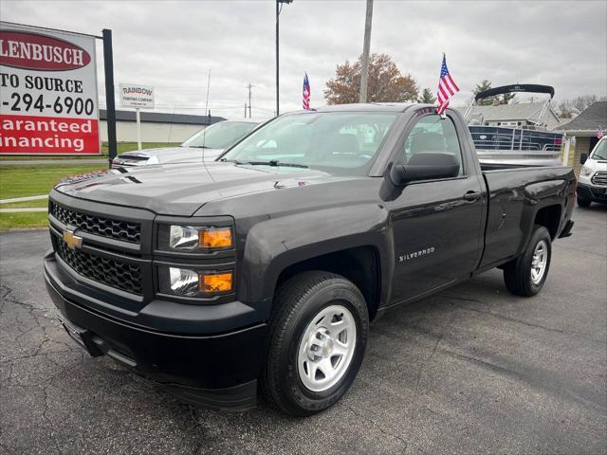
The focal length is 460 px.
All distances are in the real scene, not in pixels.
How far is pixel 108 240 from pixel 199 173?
2.70 feet

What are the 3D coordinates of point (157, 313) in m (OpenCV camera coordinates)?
(-0.67, 0.39, 2.12)

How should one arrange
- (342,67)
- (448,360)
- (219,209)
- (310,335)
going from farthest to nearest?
(342,67) > (448,360) > (310,335) > (219,209)

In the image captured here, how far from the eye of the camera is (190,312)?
2.10m

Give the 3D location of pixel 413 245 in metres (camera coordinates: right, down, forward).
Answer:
(0.75, 0.13, 3.18)

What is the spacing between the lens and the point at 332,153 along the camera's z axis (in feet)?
11.4

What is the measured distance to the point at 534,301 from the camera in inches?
195

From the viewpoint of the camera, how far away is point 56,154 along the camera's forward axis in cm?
1029

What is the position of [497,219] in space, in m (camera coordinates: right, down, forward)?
(1.72, -0.07, 4.11)

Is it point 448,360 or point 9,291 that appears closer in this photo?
point 448,360

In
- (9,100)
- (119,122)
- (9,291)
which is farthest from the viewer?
(119,122)

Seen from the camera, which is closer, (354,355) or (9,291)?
(354,355)

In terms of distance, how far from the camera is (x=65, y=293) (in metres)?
2.57

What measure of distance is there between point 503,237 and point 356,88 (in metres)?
45.0

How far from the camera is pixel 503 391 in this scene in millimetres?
3092

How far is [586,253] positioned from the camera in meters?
7.50

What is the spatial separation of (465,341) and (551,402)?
92cm

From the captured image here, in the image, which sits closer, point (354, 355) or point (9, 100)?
point (354, 355)

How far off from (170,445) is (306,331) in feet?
3.04

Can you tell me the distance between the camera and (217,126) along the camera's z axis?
10031 mm

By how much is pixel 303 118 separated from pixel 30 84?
8218 mm

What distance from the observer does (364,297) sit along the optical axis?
3094 millimetres

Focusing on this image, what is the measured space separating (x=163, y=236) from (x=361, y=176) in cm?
140
